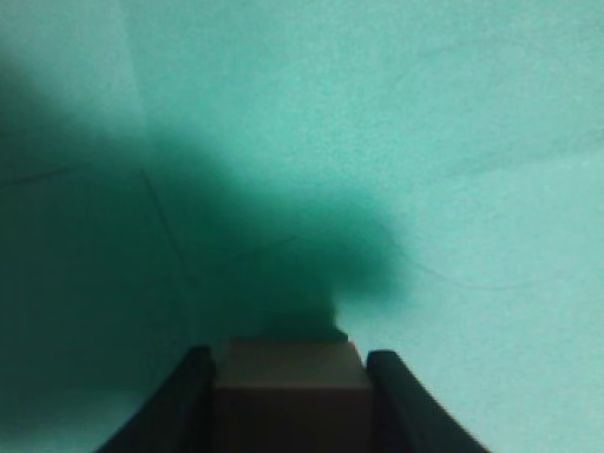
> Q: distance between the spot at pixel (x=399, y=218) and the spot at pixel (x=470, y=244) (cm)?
1.9
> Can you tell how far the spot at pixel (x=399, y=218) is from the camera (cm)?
14.0
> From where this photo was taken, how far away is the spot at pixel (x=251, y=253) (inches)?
5.4
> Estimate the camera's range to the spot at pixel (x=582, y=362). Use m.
0.147
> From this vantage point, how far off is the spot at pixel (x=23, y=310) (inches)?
5.2
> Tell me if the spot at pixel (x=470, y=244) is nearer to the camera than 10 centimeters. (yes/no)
No
